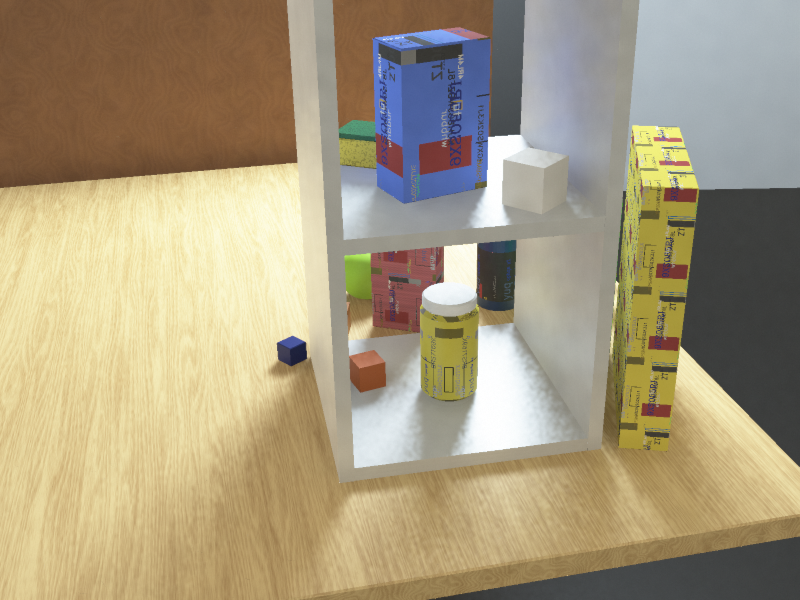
(1) in the picture how much farther away the cube at pixel (367, 371) is than the box at pixel (652, 284)
Reply in plain English.
Solution: 0.6 feet, approximately.
(2) Which of these two is further from the camera: pixel (196, 21), pixel (360, 335)? Reply in plain English.
Solution: I think pixel (196, 21).
(3) How far from the box at pixel (652, 284) is the cube at pixel (367, 371)? Reply in plain English.
Solution: Roughly 1.2 feet.
(4) Could you check if pixel (564, 349) is closer to the camera than 2 feet? Return a boolean.
Solution: false
(5) What's the spatial distance between pixel (564, 349) and pixel (215, 107)? Reply in plain English.
Solution: The distance is about 3.5 feet.
(6) Quick sanity check: pixel (334, 374) more than 2 feet out from the camera? Return a boolean.
Solution: true
